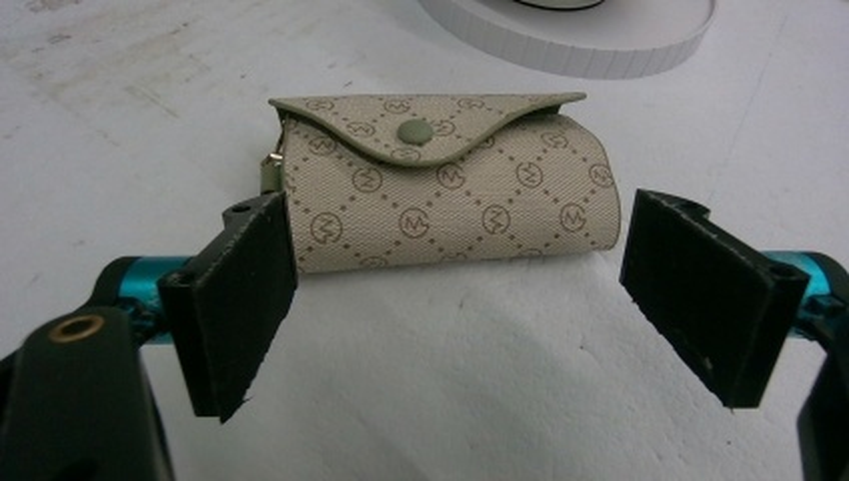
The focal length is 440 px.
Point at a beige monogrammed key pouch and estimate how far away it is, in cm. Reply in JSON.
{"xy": [425, 179], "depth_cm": 12.5}
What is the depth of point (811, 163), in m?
0.184
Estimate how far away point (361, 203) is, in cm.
12.1
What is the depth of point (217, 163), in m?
0.155
